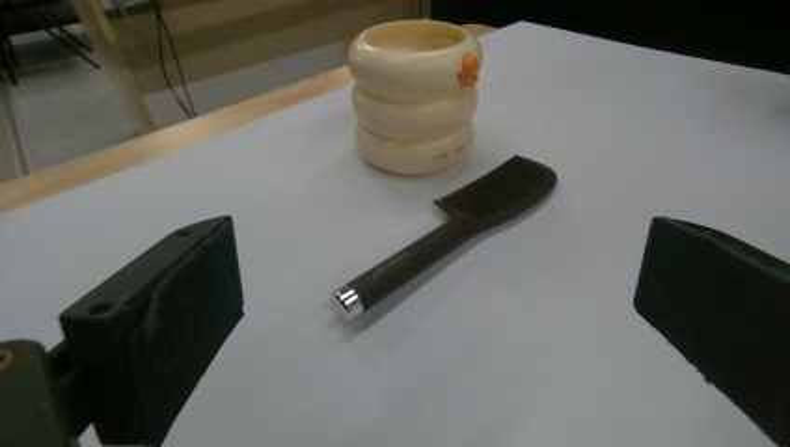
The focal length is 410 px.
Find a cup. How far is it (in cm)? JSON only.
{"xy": [416, 58], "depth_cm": 27.4}
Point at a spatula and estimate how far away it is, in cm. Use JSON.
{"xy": [515, 187], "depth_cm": 31.0}
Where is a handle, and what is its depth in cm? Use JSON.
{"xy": [379, 282], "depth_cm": 22.8}
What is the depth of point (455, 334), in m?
0.223
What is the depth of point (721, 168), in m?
0.332
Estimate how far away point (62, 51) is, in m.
2.812
